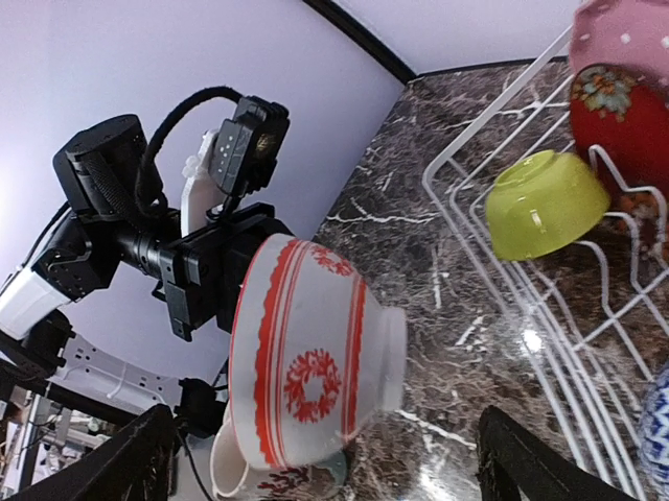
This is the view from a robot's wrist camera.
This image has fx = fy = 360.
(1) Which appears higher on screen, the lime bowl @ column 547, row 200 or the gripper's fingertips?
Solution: the lime bowl @ column 547, row 200
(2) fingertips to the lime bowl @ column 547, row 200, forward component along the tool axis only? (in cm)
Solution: 14.9
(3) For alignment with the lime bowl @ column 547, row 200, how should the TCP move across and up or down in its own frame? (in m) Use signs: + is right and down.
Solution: (+0.154, -0.026)
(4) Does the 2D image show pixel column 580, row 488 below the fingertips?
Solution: yes
